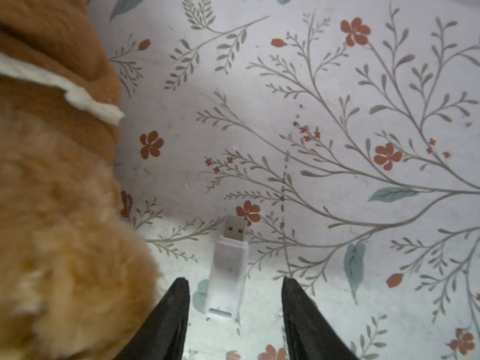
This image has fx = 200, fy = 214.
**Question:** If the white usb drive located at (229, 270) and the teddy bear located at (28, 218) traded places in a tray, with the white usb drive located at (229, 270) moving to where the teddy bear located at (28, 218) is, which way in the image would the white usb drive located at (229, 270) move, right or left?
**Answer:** left

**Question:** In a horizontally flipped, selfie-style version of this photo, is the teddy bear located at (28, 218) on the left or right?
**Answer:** right

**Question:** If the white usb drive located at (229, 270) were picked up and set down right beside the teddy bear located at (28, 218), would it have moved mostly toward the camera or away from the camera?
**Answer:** toward the camera

